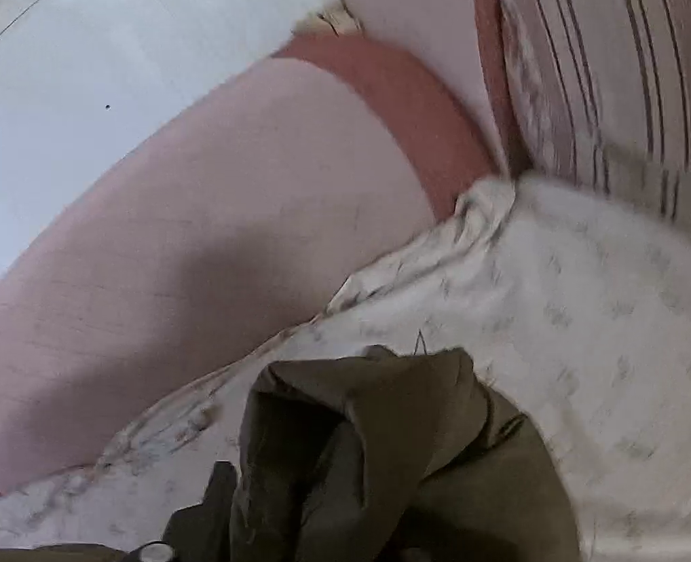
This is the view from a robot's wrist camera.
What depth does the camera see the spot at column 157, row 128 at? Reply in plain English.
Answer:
Relative to the camera, the spot at column 157, row 128 sits at a depth of 55.0 cm.
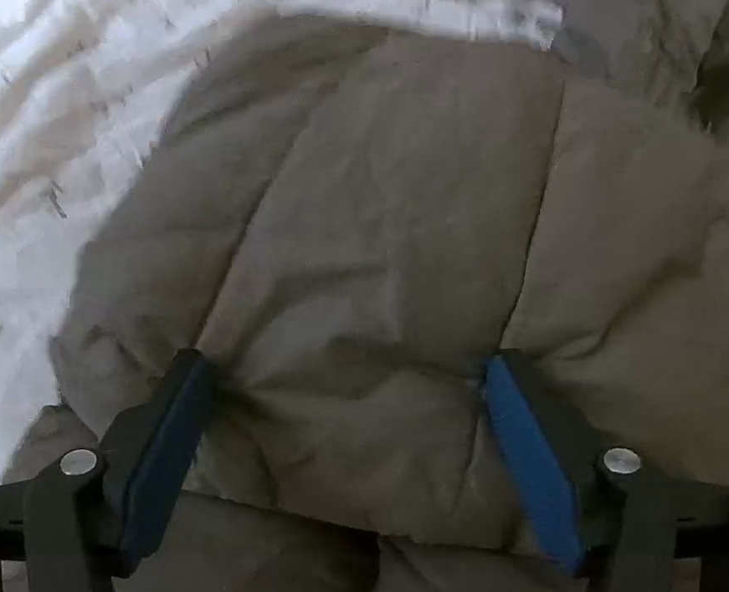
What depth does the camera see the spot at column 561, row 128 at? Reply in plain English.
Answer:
Relative to the camera, the spot at column 561, row 128 sits at a depth of 14.9 cm.
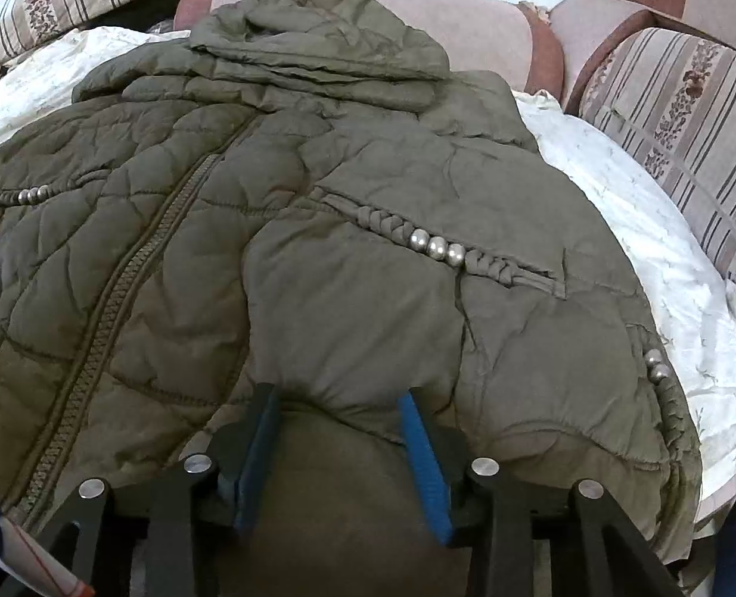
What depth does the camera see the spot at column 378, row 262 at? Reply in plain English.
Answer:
Relative to the camera, the spot at column 378, row 262 sits at a depth of 15.3 cm.
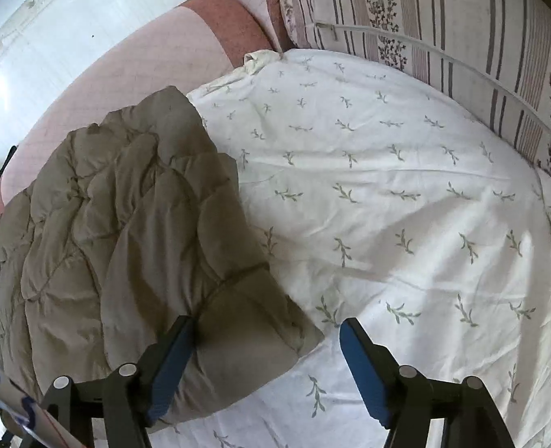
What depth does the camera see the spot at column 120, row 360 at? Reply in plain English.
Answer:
Relative to the camera, the spot at column 120, row 360 sits at a depth of 11.0 cm.
